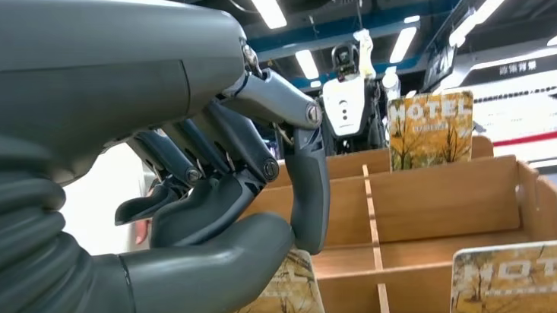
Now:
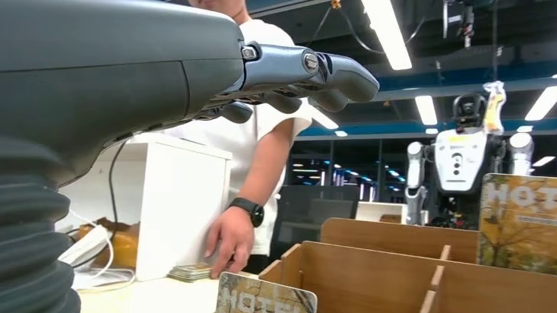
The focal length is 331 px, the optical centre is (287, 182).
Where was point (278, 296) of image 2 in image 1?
moved
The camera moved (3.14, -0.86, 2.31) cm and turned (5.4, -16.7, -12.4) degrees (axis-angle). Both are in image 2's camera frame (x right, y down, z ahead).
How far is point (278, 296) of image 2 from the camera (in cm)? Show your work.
Same point in image 1: it moved, so can't triangulate
Depth ≈ 13.8 cm
